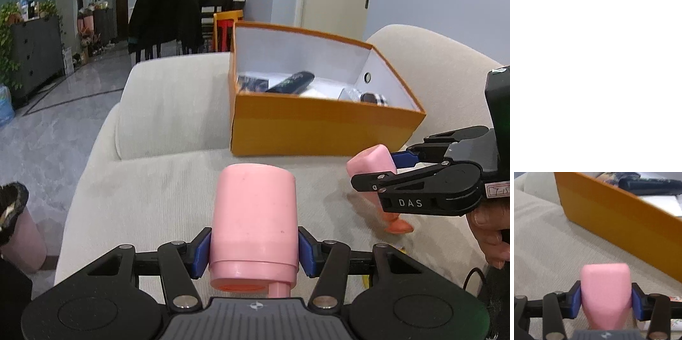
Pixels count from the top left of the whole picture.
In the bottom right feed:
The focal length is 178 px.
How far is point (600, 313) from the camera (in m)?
0.120
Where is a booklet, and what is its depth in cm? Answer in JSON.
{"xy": [617, 174], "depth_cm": 32.9}
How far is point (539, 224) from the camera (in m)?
0.274
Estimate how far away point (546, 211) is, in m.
0.307
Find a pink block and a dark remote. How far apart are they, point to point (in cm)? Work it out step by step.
Pink block: pixel (605, 293), depth ≈ 12.1 cm
Dark remote: pixel (652, 186), depth ≈ 29.2 cm
Gap across the image ≈ 15.9 cm
Depth gap = 29.2 - 12.1 = 17.1 cm
Distance = sqrt(gap across the image^2 + depth gap^2) = sqrt(15.9^2 + 17.1^2) = 23.3 cm
